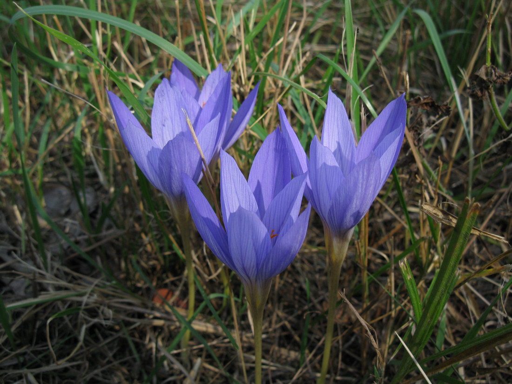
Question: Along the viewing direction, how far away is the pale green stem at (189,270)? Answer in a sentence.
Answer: The pale green stem at (189,270) sits 11.7 inches from the camera.

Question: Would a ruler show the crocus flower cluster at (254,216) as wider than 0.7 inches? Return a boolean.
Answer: True

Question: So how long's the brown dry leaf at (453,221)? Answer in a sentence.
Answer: Physically, the brown dry leaf at (453,221) is about 1.3 inches in length.

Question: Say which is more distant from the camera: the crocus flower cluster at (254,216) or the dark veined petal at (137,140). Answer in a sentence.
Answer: Ranking the crocus flower cluster at (254,216) and the dark veined petal at (137,140) by depth, the farther comes out as the dark veined petal.

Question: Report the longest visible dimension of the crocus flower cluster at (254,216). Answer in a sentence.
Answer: The span of the crocus flower cluster at (254,216) along its longest direction is 2.2 inches.

